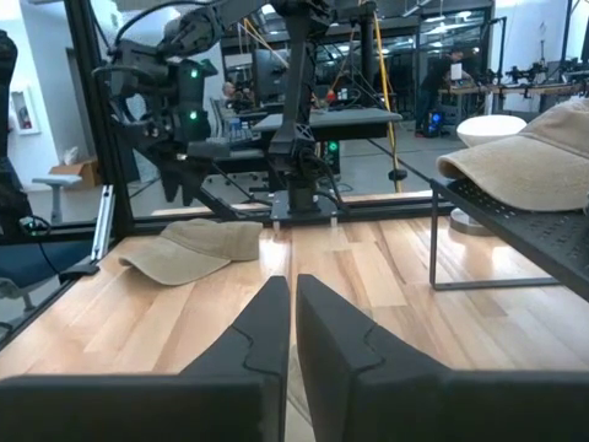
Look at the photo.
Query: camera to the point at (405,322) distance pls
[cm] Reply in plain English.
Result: The distance between the lens and the point at (405,322) is 44.4 cm.
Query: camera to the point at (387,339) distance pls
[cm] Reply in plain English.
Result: The distance between the lens and the point at (387,339) is 7.1 cm.
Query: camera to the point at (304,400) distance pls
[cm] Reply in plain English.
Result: The distance between the lens and the point at (304,400) is 33.6 cm.
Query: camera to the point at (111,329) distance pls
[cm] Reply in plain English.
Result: The distance between the lens and the point at (111,329) is 45.5 cm.
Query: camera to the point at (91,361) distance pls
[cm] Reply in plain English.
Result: The distance between the lens and the point at (91,361) is 39.7 cm.
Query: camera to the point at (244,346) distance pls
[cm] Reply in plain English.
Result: The distance between the lens and the point at (244,346) is 6.5 cm.
